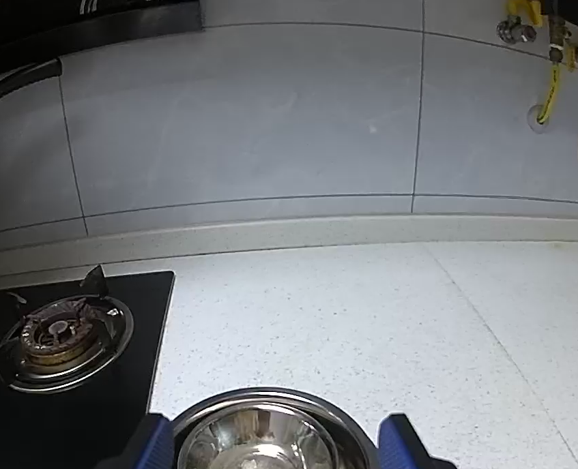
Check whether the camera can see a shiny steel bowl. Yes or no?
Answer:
yes
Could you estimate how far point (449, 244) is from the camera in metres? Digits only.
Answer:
0.728
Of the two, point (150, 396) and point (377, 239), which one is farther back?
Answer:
point (377, 239)
